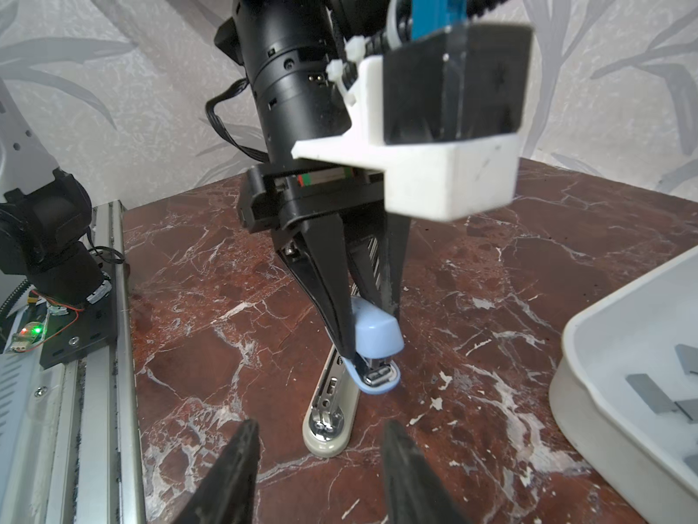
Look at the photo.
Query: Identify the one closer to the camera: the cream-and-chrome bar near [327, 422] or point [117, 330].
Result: the cream-and-chrome bar near [327, 422]
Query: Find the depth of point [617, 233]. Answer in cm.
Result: 41.2 centimetres
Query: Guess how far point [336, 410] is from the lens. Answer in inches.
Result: 8.9 inches
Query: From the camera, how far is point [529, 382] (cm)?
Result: 26.1 centimetres
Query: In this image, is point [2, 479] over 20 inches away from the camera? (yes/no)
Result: no
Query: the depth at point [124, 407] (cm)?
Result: 24.5 centimetres
